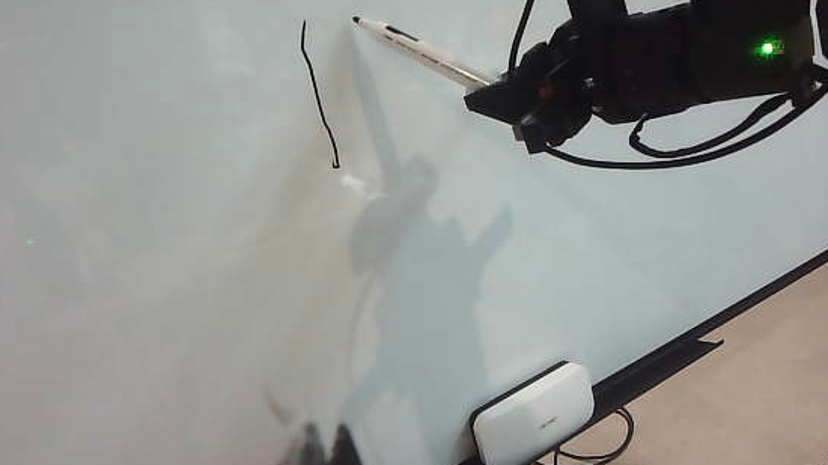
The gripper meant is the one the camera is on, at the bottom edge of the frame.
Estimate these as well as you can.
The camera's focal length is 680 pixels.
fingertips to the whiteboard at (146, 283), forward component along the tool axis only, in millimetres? roughly 327 mm
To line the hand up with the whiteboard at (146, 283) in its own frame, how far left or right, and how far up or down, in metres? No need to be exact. 0.17 m left, 0.23 m down
